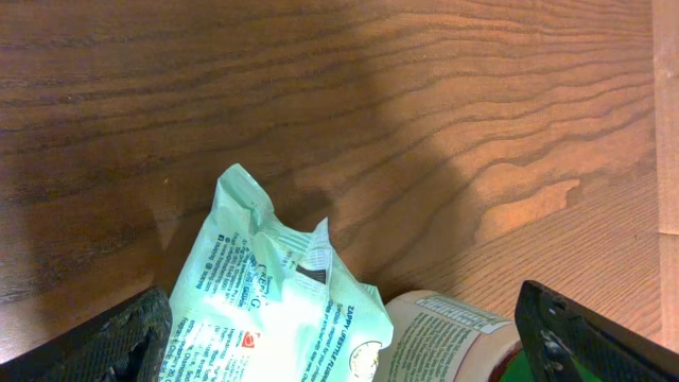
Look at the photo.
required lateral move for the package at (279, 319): left
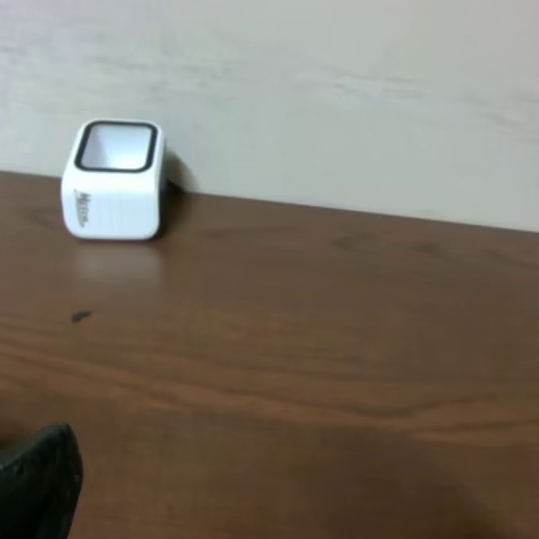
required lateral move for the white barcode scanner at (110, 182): left
